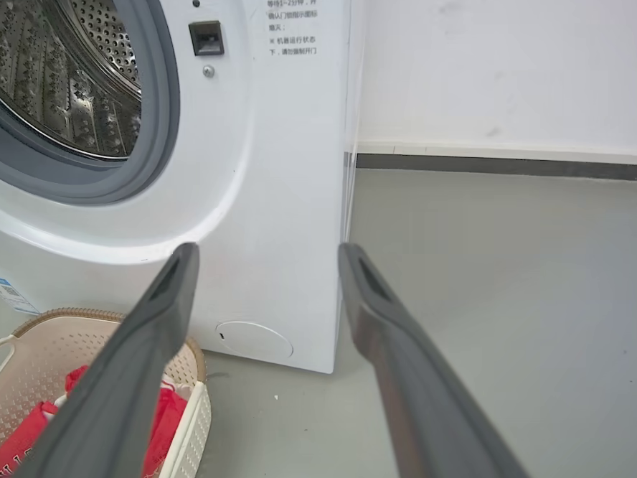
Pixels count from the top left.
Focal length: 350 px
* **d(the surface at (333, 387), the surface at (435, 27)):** 708 millimeters
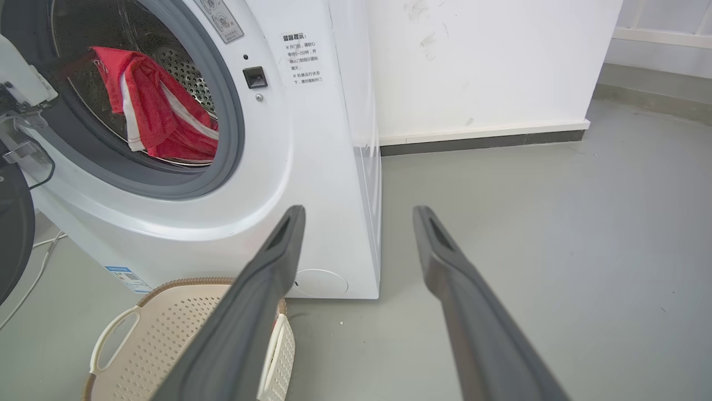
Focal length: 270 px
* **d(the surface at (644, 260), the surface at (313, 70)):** 775 millimeters
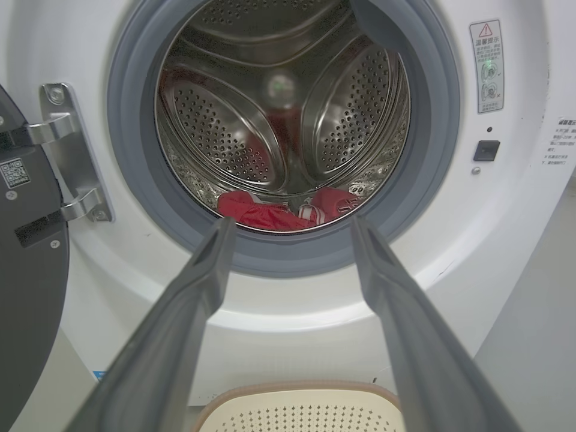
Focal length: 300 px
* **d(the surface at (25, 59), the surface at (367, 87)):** 632 millimeters
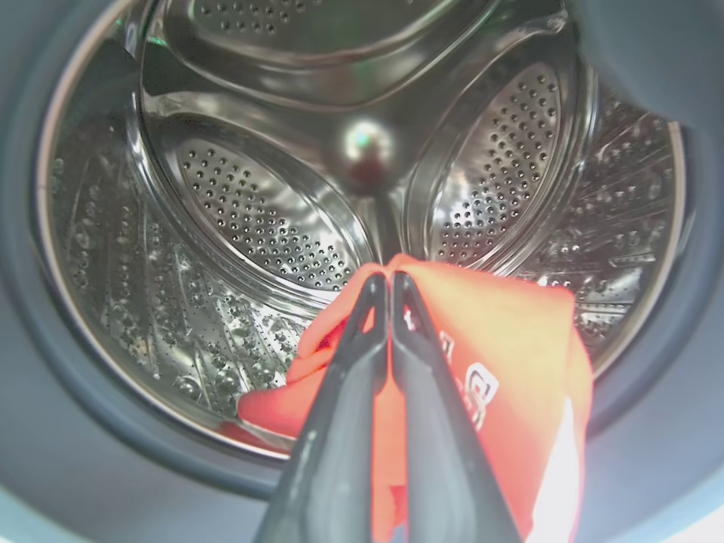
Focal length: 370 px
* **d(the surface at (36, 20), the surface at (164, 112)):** 372 millimeters
